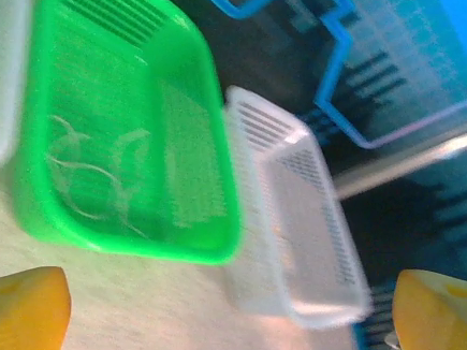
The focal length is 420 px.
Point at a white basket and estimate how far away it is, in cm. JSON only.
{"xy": [296, 267], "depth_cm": 72.3}
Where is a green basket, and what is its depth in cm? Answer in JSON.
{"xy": [125, 171], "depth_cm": 51.6}
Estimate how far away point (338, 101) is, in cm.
80.9
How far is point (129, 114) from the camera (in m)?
0.567
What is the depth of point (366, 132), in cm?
89.2
